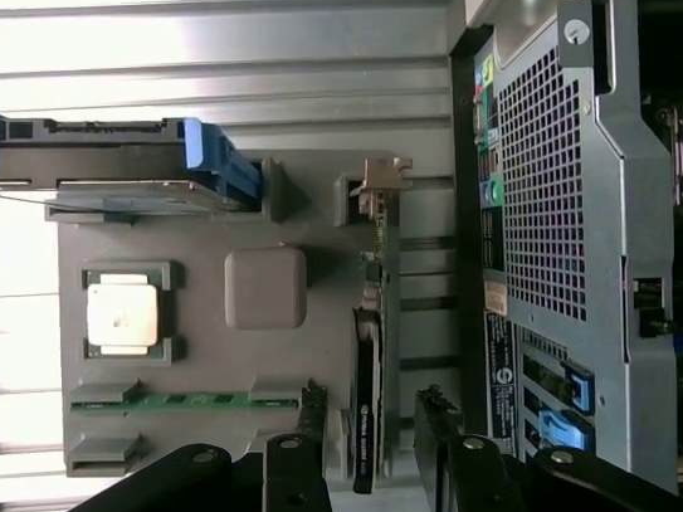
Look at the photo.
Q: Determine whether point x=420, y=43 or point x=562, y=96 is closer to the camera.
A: Point x=562, y=96.
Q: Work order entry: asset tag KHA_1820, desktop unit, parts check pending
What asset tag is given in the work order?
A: KHA_1820
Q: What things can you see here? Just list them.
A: Computer case, grey holder, processor, memory stick, expansion card, drive with blue part, black gripper, ribbed metal surface
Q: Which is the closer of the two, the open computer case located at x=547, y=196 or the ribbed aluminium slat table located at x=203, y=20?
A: The open computer case.
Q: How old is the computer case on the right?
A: The photo can't show how old the computer case is.
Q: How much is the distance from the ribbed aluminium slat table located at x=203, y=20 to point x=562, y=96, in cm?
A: 23.5 centimeters.
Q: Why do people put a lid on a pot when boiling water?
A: A lid keeps the heat in, so the water boils sooner.
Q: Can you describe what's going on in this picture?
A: A black gripper is held over a grey tray of computer parts on a ribbed metal surface, with a metal computer case to the right.
